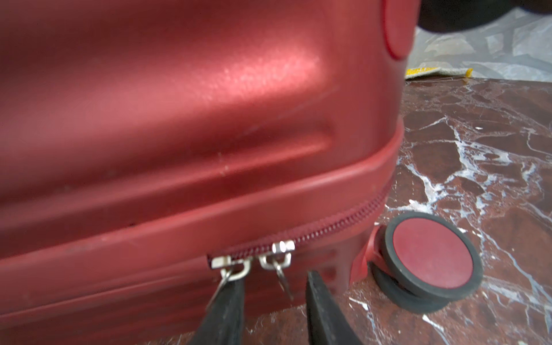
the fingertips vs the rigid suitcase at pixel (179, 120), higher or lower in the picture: Lower
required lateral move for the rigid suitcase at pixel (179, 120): Left
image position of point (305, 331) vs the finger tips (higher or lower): Lower
